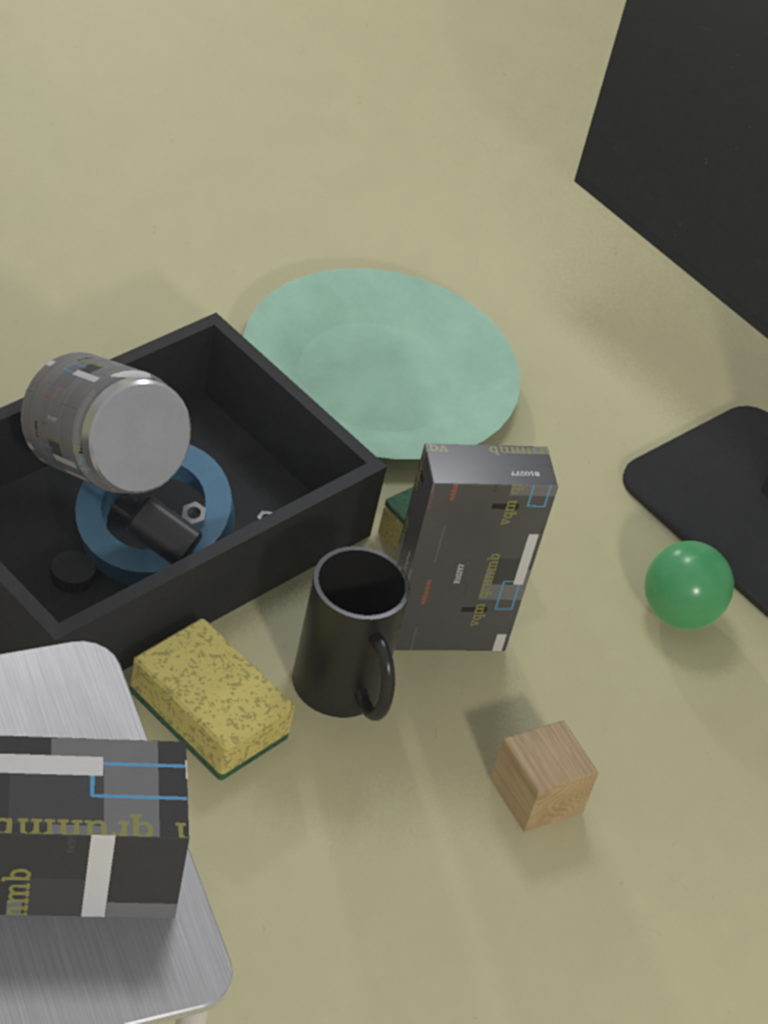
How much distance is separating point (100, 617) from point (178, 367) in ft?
0.959

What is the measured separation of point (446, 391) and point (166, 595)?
378 millimetres

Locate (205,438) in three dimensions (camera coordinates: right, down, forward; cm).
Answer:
(-13.9, -5.7, 168.2)

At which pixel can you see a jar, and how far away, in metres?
[105,423], 1.467 metres

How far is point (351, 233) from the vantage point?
1896 millimetres

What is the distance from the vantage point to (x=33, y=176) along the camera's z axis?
1.876 meters

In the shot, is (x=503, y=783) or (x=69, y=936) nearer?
(x=69, y=936)

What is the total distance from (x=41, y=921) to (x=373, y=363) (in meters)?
0.703

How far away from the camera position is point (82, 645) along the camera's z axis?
1.333 metres

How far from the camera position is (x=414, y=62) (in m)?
2.098

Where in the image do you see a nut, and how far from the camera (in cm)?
(197, 510), 155.2 cm

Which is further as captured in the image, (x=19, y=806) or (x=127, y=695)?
(x=127, y=695)

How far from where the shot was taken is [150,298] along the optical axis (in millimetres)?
1790

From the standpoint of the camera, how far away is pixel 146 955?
1188mm

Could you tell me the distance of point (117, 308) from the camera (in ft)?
5.823

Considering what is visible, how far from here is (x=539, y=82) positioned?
2.111 m

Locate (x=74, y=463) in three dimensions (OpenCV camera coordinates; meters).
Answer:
(-0.213, -0.033, 1.489)

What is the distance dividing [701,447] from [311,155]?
46.9 cm

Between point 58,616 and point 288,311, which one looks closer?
point 58,616
